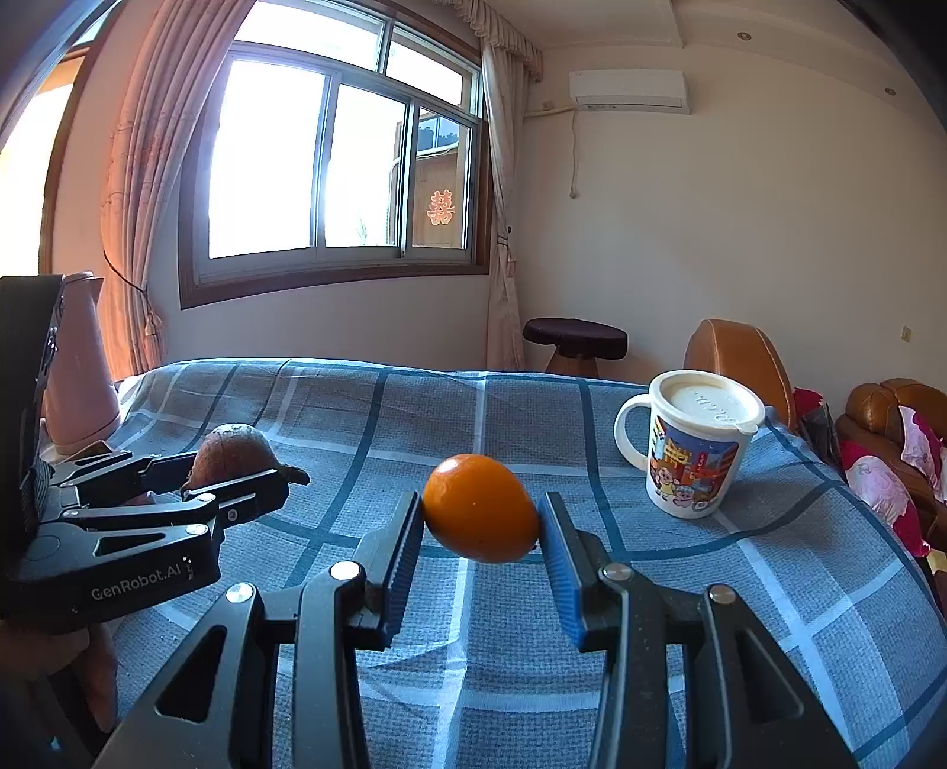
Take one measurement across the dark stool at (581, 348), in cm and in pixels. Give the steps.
True span ≈ 55.8 cm
Edge pixels: (528, 342), (626, 354)
Span in the image = √((626 - 528)² + (354 - 342)²) = 99 px
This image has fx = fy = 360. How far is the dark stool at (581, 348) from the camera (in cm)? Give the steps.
Depth = focal length × true span / span in the image = 360 × 55.8 / 99 = 202.9 cm
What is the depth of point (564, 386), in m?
0.362
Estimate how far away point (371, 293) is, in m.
1.585
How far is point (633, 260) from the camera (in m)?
2.041
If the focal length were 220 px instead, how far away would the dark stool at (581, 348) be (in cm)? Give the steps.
Depth = focal length × true span / span in the image = 220 × 55.8 / 99 = 124.0 cm
